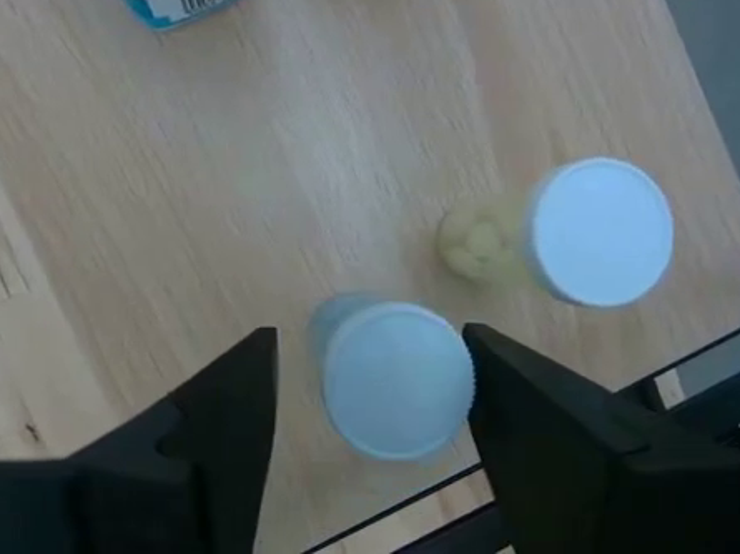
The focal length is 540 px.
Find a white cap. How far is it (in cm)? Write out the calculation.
Position in the image: (599, 222)
Edge pixels: (600, 158), (600, 306)
Apparent size = 306 − 158 = 148 px
Real size ≈ 2.6 cm
Distance = focal length × real size ÷ apparent size = 540 × 2.6 ÷ 148 = 9.5 cm
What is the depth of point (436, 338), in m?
0.090
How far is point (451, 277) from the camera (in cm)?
15.5
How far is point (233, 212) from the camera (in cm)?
15.0
